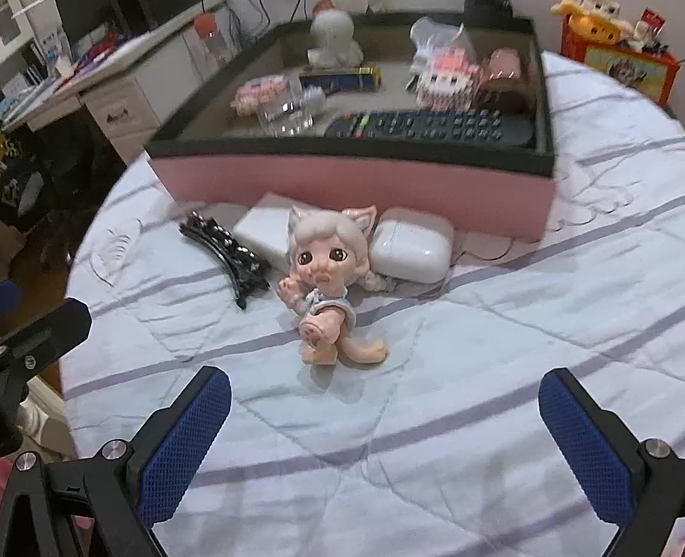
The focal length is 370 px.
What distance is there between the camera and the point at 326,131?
26.6 centimetres

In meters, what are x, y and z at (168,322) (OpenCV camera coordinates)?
(-0.111, 0.028, 0.215)

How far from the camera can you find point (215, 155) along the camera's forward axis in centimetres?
22.5

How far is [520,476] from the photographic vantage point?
0.125 metres

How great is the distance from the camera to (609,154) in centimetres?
20.9

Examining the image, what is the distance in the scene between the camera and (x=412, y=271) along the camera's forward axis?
7.16 inches

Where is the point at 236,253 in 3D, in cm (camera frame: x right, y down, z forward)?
(-6.5, -1.5, 22.1)

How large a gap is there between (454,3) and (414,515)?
1236 mm

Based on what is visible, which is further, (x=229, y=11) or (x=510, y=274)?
(x=229, y=11)

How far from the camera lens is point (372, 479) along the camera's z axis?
0.141 m

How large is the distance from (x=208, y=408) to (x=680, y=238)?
0.265m

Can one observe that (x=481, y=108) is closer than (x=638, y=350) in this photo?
No

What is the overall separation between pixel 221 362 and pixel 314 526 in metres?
0.099

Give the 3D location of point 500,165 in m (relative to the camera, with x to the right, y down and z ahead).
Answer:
(0.075, -0.055, 0.161)

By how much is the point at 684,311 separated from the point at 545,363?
9.5 centimetres

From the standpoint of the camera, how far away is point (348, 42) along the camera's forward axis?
0.315m

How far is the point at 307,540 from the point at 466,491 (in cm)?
7.1

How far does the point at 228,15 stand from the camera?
3.517ft

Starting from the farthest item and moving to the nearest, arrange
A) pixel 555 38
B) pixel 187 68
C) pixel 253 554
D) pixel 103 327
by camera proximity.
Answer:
pixel 187 68, pixel 555 38, pixel 103 327, pixel 253 554

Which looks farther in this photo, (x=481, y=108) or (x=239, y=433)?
(x=481, y=108)

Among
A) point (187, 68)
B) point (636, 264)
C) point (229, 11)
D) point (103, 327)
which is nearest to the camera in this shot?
point (636, 264)

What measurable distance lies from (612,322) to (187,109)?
1.126ft

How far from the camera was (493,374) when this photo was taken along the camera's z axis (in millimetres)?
154
